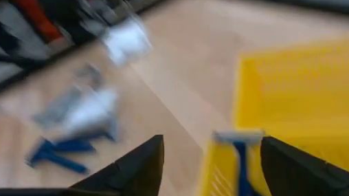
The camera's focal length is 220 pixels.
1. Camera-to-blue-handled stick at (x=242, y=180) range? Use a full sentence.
The distance between the lens and the blue-handled stick at (x=242, y=180) is 17.5 cm.
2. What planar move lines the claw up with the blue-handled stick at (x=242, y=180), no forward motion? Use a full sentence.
To face the blue-handled stick at (x=242, y=180) head-on, the hand should translate 3.1 cm right and 6.2 cm down.
